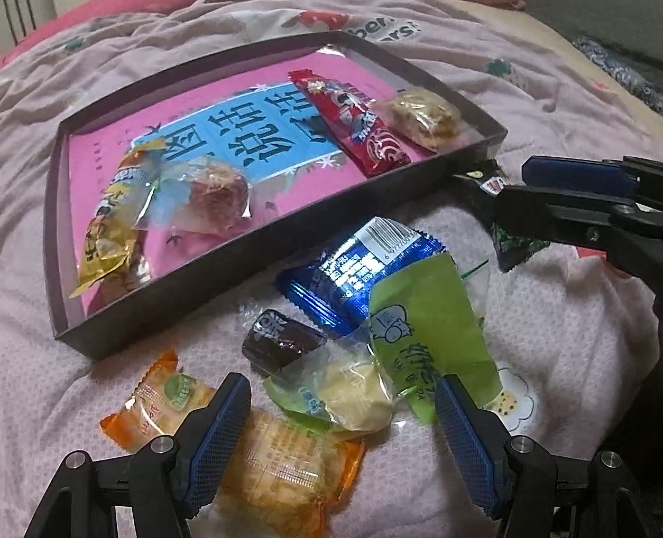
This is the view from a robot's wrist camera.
Compute the norm of the vector from point (159, 296) to point (397, 188). Use centimeters. Answer in a sentence. Answer: Measured point to point, point (159, 296) and point (397, 188) are 13.1 cm apart.
Depth reading at point (470, 133)? Use centimeters. Answer in a sentence. Answer: Along the camera's viewing axis, point (470, 133) is 22.5 cm out.
closest to cam between point (218, 307) and point (117, 430)? Answer in a sentence. Answer: Of point (218, 307) and point (117, 430), the camera is closer to point (117, 430).
Need depth of point (564, 437) from the camera. Use centimeters. Answer in a sentence. Answer: Point (564, 437) is at a depth of 11.7 cm.
